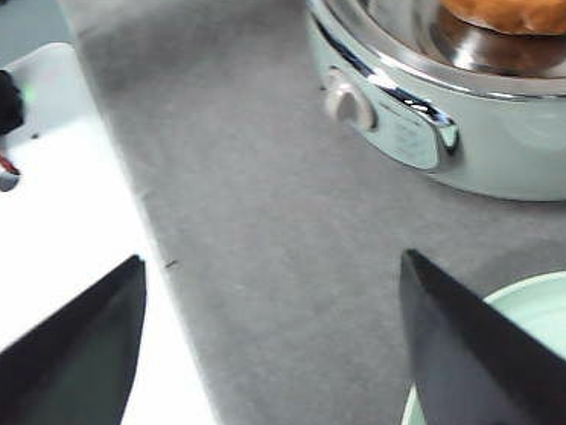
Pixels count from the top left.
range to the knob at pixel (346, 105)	14.4in
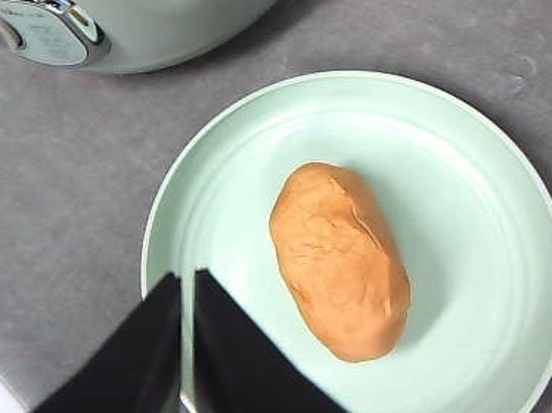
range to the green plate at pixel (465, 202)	13.1in
